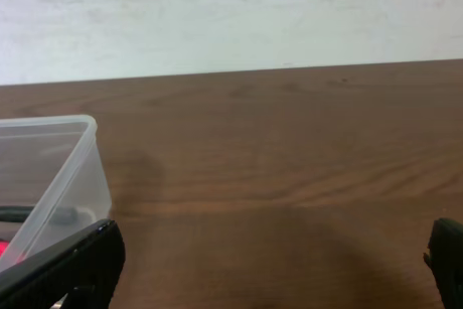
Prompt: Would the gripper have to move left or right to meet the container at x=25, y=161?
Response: Left

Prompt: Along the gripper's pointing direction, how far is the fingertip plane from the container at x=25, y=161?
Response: 0.207 m

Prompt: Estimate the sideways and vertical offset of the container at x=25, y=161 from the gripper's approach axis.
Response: 0.246 m left, 0.095 m down

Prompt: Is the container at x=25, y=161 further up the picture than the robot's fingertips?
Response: Yes

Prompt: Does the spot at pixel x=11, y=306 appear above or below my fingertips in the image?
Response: Below

